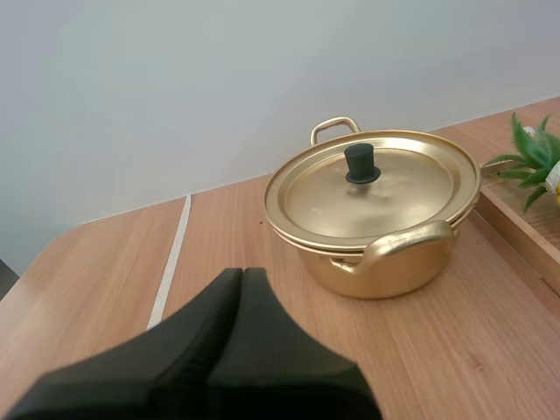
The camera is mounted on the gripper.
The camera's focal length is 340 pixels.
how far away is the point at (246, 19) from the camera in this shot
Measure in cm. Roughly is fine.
38 cm
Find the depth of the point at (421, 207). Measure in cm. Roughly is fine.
23 cm
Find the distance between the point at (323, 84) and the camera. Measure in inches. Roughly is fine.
17 in
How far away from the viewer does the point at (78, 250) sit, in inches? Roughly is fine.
18 in
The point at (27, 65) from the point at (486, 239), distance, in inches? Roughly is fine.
20 in
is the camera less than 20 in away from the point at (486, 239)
yes
